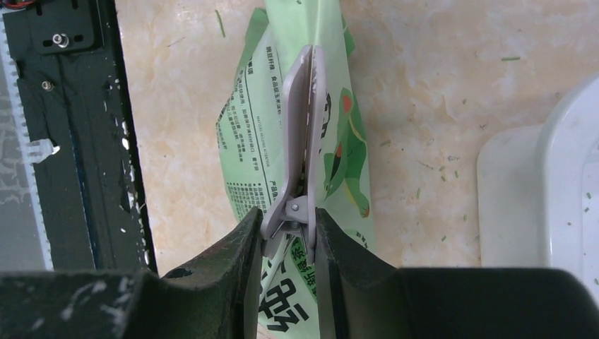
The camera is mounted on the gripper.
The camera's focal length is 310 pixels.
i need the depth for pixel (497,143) Approximately 23.1 cm
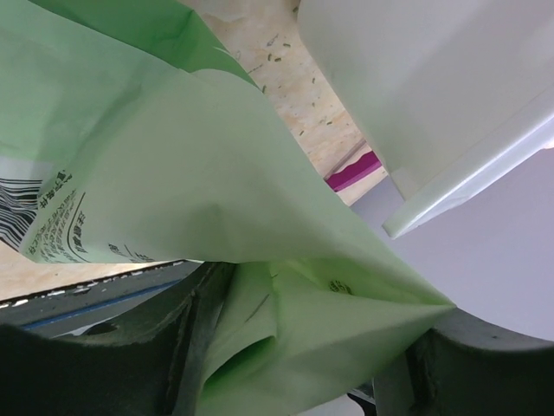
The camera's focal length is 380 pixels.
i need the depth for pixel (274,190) Approximately 9.9 cm
